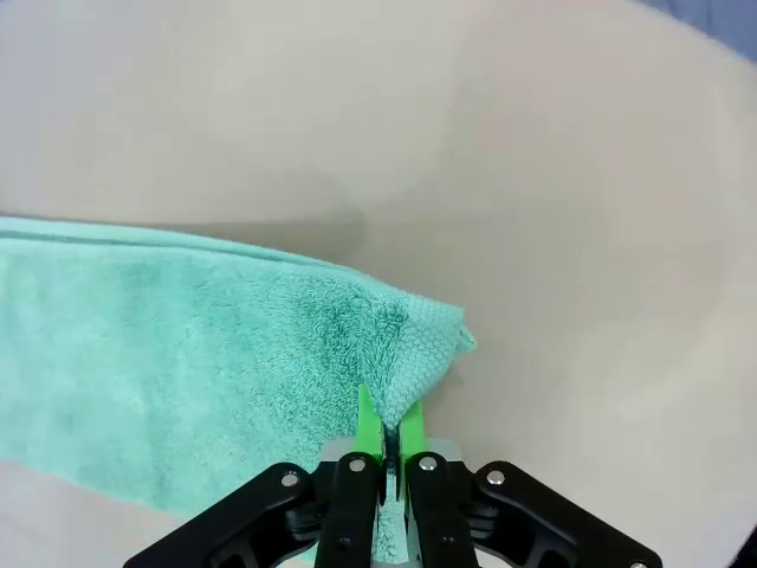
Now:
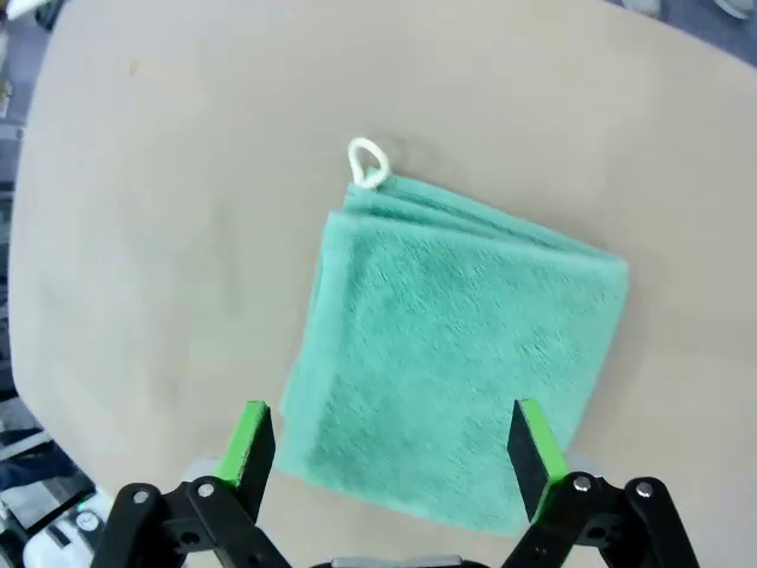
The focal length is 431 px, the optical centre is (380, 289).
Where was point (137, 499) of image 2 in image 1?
on the gripper
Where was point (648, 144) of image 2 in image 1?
[156, 102]
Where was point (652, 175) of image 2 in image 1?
[164, 133]
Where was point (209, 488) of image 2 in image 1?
on the gripper
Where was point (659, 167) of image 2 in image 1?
[169, 121]
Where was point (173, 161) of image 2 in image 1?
out of view
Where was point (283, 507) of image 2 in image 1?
[57, 527]
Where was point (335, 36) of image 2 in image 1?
out of view
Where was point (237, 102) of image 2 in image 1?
out of view
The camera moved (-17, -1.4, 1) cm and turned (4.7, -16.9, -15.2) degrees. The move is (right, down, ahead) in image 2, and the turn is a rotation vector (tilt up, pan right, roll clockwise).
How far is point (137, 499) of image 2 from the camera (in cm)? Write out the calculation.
Match in image 1: it moves with the camera, so can't triangulate
Depth by eye ≈ 8.1 cm
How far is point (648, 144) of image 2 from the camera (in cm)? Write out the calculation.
Match in image 1: (156, 102)
Lens distortion: too large to triangulate
Depth by eye ≈ 19.0 cm
